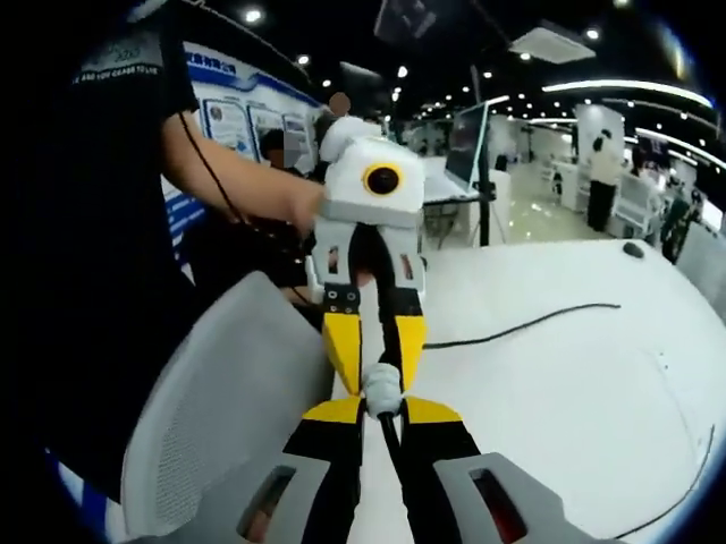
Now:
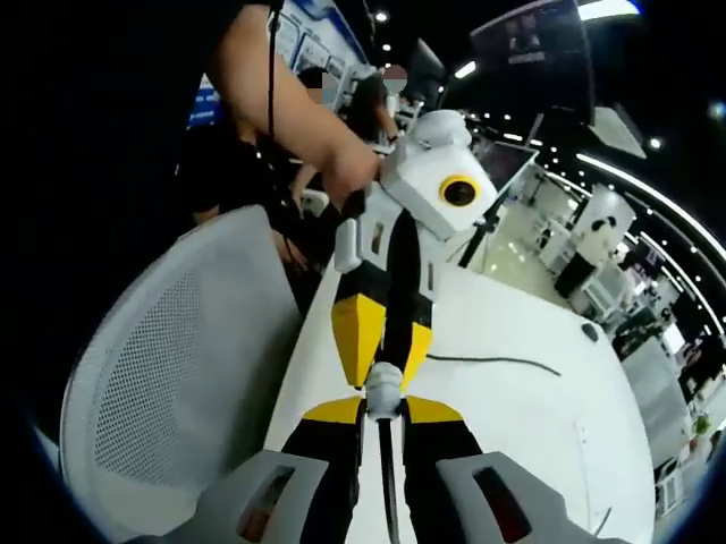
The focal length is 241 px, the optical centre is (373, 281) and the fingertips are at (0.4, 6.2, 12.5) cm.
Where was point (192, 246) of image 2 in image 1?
[208, 324]
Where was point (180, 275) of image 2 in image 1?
[205, 352]
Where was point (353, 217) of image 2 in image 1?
[309, 252]
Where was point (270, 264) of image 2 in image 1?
[287, 314]
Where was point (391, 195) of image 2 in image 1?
[333, 217]
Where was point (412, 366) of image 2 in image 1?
[408, 359]
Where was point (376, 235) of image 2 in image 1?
[331, 257]
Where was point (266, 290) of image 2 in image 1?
[290, 337]
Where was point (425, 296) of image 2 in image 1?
[405, 287]
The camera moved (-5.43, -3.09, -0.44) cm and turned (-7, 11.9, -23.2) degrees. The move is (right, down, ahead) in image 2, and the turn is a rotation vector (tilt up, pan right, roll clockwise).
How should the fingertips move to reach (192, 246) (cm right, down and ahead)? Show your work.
In image 1: (208, 324)
Lens distortion: significant, but it mostly cancels in the depth
With the camera's turn undone = (208, 324) rotated by (7, -11.9, 23.2) degrees = (123, 207)
Disparity in x = 123 - 192 = -69 px
Pixels from centre = 123 - 373 = -250 px
Depth = (focal length * move right - pixels from centre * move ahead) / disparity = (241 * (-5.43) - (-250) * (-0.44)) / (-69) = (-1308.63 - 110) / (-69) = -1418.63 / (-69) = 20.6 cm
Right of the camera: about -19.8 cm
Down from the camera: about -3.9 cm
Offset = (right, down, depth) - fingertips = (-19.8, -3.9, 20.6) - (0.4, 6.2, 12.5) = (-20.2, -10.1, 8.1) cm
Would closing now pinch that exact spot? no
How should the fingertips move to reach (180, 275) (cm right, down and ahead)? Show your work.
In image 1: (205, 352)
Lens distortion: too large to triangulate
Depth by eye: about 18.6 cm
Right of the camera: about -19.5 cm
Down from the camera: about -0.6 cm
Offset = (right, down, depth) - fingertips = (-19.5, -0.6, 18.6) - (0.4, 6.2, 12.5) = (-19.9, -6.8, 6.1) cm
Would closing now pinch that exact spot? no
